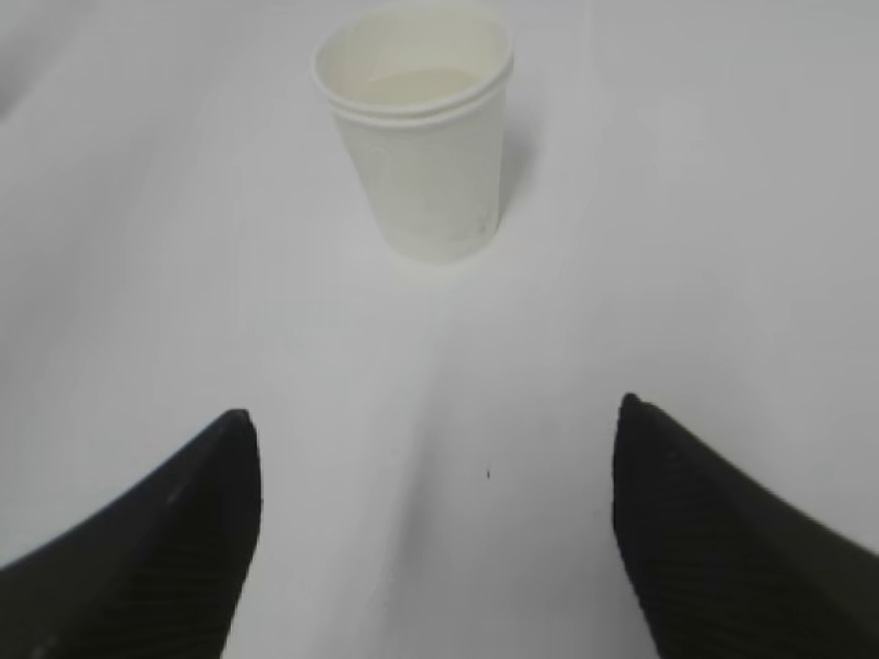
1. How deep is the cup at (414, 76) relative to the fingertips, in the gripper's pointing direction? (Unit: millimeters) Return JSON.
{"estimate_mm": 190}
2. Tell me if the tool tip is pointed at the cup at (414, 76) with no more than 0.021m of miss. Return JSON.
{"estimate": false}
